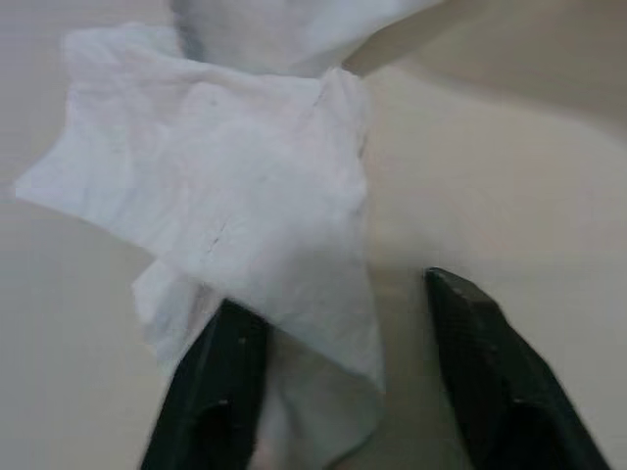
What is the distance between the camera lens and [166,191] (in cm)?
9.9

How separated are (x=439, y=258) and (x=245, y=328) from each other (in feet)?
0.19

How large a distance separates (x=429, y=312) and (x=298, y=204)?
1.56 inches

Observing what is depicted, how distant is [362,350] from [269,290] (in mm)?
23

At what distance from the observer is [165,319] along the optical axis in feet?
0.30

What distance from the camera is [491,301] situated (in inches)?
3.16

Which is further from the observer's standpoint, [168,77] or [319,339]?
[168,77]

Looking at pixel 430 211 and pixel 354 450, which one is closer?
pixel 354 450

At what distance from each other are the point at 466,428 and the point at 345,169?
0.06 metres

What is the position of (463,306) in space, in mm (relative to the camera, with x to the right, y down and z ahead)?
(30, 16, 79)

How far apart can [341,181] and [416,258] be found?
30mm

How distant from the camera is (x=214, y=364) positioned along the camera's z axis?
69mm

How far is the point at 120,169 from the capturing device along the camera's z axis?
10.5cm

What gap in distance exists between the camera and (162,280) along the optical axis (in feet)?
0.31

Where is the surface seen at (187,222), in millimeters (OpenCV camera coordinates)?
(-29, -1, 92)

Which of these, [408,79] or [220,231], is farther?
[408,79]

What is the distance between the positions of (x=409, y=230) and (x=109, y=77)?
9.6 cm

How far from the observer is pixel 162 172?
0.10 meters

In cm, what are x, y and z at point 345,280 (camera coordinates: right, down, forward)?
(0.7, 1.1, 8.6)

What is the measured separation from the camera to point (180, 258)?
0.09 meters

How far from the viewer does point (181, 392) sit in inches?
2.58
